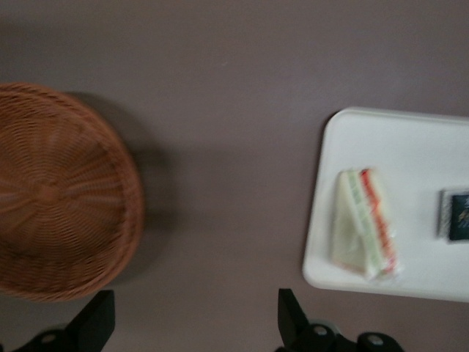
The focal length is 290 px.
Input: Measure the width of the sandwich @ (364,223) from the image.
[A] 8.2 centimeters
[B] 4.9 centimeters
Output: A
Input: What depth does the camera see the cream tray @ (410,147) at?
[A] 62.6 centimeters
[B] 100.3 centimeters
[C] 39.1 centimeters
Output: C
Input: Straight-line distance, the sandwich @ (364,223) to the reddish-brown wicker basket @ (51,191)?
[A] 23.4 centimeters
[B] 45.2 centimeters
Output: B
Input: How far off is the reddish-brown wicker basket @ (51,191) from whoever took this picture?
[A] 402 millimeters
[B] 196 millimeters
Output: A
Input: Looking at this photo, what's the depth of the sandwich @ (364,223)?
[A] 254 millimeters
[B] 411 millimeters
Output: B
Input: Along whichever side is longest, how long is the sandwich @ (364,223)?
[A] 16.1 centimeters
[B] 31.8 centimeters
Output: A
